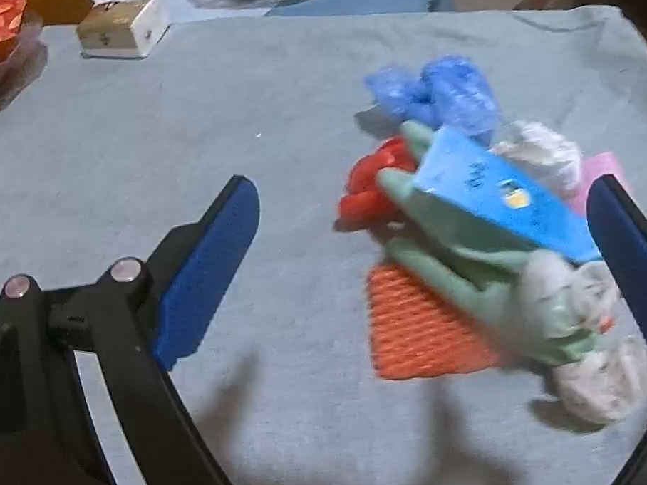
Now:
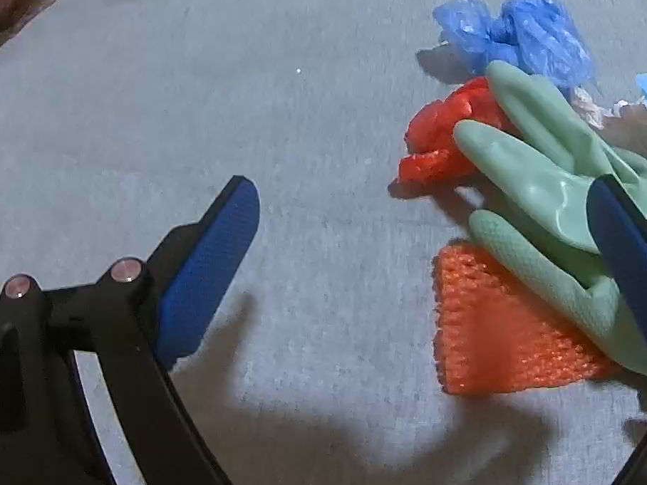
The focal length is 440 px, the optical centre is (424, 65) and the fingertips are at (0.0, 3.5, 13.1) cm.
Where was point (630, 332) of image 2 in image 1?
[523, 325]
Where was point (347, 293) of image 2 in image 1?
[298, 307]
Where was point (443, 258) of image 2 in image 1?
[372, 275]
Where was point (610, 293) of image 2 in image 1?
[502, 293]
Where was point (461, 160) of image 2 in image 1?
[384, 199]
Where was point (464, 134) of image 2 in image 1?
[384, 179]
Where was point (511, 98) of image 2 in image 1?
[420, 150]
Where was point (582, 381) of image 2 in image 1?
[489, 368]
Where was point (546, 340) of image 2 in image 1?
[455, 335]
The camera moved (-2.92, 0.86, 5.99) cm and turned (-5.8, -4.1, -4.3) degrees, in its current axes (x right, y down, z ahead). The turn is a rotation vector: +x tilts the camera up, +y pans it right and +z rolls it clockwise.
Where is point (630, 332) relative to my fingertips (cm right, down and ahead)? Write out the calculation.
Same point in image 1: (523, 325)
Lens distortion: too large to triangulate
Depth by eye ≈ 12.6 cm
Right of the camera ≈ 7.6 cm
Down from the camera ≈ 9.8 cm
From the fingertips = (right, down, depth) - fingertips = (7.6, 9.8, 12.6) - (0.0, 3.5, 13.1) = (7.6, 6.3, -0.5) cm
Would the fingertips close on that exact spot? no
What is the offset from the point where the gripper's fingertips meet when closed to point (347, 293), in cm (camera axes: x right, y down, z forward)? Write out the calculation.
Same point in image 1: (298, 307)
Lens distortion: too large to triangulate
Depth by eye ≈ 17.5 cm
Right of the camera ≈ -3.4 cm
Down from the camera ≈ 10.2 cm
From the fingertips = (right, down, depth) - fingertips = (-3.4, 10.2, 17.5) - (0.0, 3.5, 13.1) = (-3.4, 6.7, 4.4) cm
Would the fingertips close on that exact spot? no
